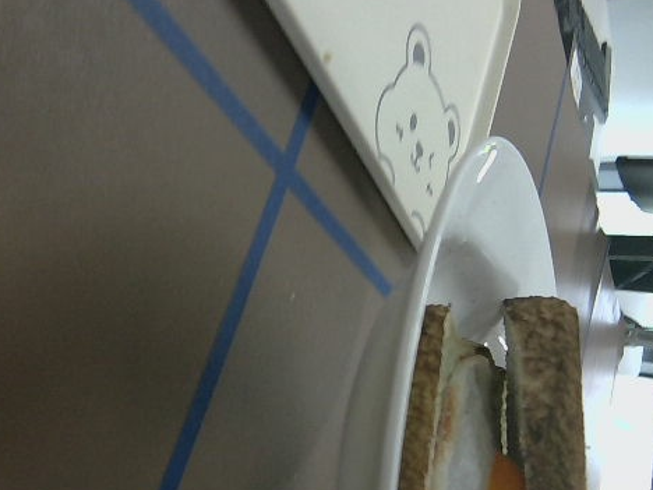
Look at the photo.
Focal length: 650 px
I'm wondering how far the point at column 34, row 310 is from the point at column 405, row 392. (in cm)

11.1 cm

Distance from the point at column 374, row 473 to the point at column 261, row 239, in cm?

14.7 cm

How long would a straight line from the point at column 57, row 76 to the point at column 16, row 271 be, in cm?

5.8 cm

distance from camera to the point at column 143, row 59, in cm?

21.6 cm

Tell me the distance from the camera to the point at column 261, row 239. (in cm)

27.6 cm

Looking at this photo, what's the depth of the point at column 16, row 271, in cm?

18.1 cm

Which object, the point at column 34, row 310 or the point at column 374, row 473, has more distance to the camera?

the point at column 34, row 310

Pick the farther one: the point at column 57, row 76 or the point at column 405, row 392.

the point at column 57, row 76

